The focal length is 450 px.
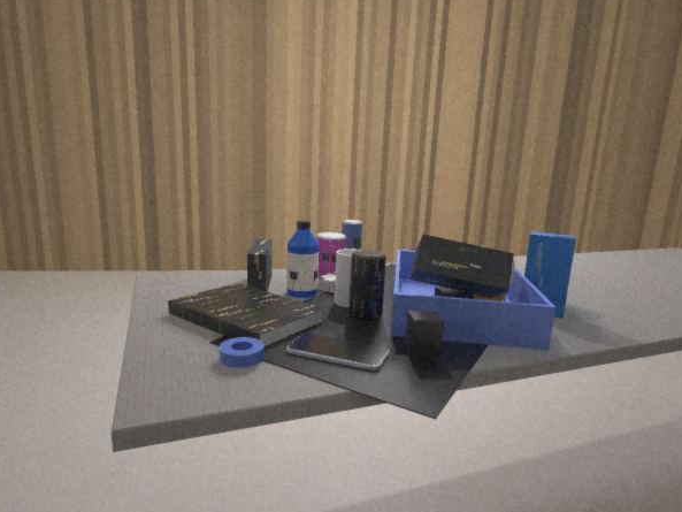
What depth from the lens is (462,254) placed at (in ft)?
2.586

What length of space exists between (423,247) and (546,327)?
23.8 centimetres

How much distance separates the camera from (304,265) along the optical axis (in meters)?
0.952

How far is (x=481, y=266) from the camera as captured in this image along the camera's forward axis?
0.782m

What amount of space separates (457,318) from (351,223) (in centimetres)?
47.9

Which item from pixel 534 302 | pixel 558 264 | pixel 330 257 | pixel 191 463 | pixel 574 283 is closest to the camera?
pixel 534 302

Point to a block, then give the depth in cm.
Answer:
[424,334], 68.7 cm

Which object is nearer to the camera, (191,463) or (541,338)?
(541,338)

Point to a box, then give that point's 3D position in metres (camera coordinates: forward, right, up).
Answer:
(461, 266), at (0.783, 0.209, -0.018)

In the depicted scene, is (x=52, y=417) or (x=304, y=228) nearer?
(x=304, y=228)

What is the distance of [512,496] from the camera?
1.264 meters

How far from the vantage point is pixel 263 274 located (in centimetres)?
94.8

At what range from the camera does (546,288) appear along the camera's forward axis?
0.913 meters

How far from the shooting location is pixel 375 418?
1614mm

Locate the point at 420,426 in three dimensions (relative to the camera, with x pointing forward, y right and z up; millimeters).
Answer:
(1577, 278, -597)

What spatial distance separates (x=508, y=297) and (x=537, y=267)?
116 mm

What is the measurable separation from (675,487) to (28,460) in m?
1.912

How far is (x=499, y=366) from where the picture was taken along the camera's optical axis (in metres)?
0.685

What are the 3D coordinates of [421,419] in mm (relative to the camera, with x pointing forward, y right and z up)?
(1620, 290, -588)
